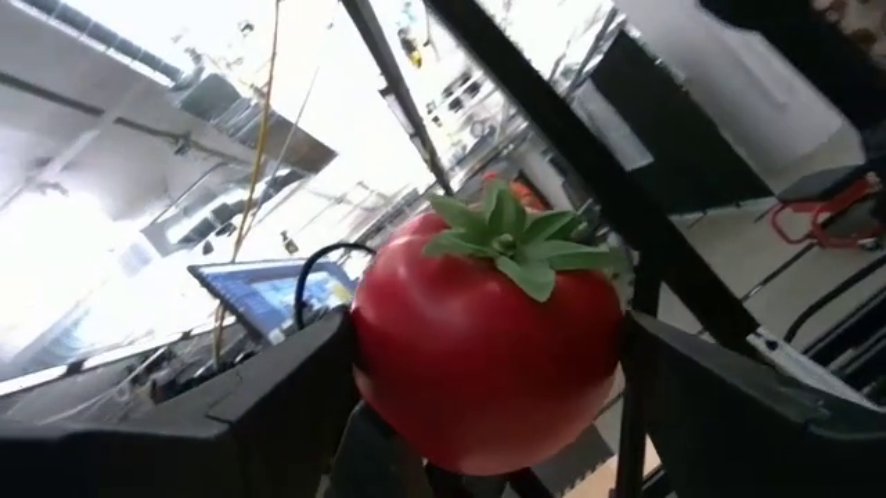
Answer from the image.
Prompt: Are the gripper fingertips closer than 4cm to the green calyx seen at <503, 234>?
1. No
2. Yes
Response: 2

